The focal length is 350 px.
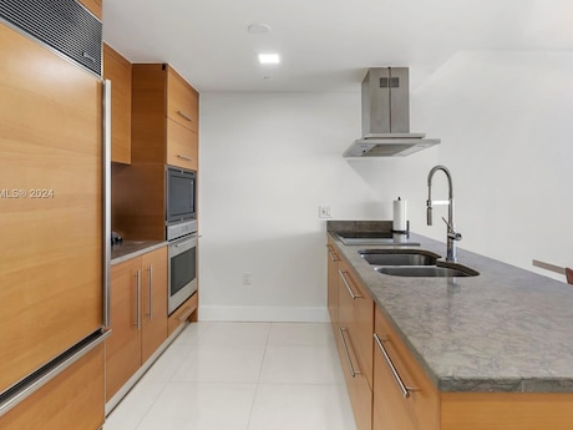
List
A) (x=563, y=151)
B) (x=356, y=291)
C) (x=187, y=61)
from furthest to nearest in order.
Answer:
(x=563, y=151) → (x=187, y=61) → (x=356, y=291)

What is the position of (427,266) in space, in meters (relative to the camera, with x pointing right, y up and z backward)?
(0.82, -0.29, -2.06)

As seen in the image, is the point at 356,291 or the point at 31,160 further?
the point at 356,291

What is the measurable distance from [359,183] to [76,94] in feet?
8.33

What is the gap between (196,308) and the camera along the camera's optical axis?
3543 mm

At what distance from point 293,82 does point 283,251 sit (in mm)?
1596

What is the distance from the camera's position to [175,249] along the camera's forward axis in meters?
2.86

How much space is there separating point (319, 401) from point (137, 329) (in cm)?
120

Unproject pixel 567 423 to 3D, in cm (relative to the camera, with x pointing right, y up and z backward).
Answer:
(53, -39, -69)

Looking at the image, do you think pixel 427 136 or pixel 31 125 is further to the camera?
pixel 427 136

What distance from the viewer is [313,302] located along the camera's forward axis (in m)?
3.54

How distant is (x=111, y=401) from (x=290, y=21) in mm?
2376

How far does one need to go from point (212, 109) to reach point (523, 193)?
308 cm

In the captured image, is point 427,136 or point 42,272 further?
point 427,136

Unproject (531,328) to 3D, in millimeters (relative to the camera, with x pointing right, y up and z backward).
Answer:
(626, -287, -911)

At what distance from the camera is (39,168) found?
1270 mm

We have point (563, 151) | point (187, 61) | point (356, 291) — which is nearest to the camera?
point (356, 291)

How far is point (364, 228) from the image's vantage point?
3.41m

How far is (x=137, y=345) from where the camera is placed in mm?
2318

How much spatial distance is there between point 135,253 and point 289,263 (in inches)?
65.4

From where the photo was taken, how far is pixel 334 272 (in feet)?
9.18

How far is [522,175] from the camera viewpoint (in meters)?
3.25

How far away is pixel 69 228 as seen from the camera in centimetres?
145
